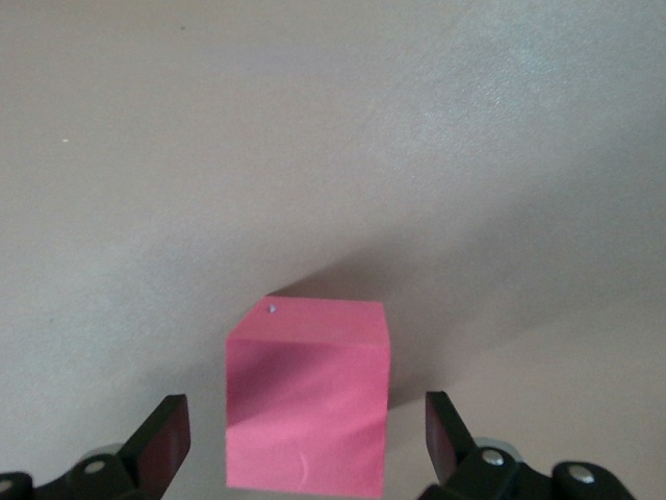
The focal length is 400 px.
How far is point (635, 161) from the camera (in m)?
0.182
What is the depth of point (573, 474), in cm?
9.5
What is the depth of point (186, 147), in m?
0.191
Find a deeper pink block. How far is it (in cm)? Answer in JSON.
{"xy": [308, 359], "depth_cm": 13.9}
